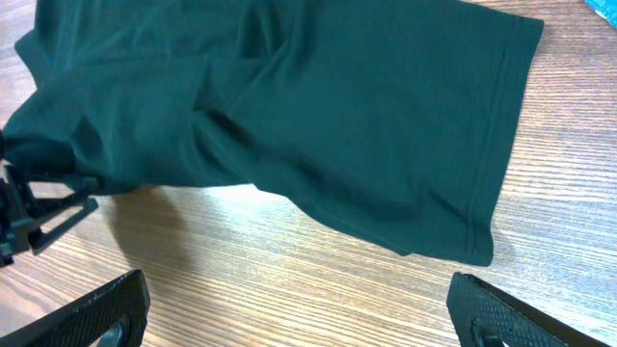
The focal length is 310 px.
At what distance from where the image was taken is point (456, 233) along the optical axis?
0.805 ft

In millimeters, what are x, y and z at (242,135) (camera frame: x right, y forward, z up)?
(-62, 309, 37)

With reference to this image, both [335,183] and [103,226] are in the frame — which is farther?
[103,226]

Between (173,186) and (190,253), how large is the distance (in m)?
0.08

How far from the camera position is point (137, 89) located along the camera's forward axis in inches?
13.54

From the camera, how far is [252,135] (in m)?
0.31

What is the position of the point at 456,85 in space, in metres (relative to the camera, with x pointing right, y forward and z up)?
(0.118, 0.242, 0.068)

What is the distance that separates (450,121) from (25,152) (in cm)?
44.8

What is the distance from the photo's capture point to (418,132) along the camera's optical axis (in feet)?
0.83

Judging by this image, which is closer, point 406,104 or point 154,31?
point 406,104

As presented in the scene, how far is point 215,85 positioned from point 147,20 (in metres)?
0.12

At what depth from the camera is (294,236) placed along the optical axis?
0.997 ft

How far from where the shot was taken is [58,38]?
0.40 metres

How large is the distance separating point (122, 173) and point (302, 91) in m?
0.23

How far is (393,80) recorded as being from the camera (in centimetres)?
25.8

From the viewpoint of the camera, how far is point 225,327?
1.123 feet

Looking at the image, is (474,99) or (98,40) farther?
(98,40)
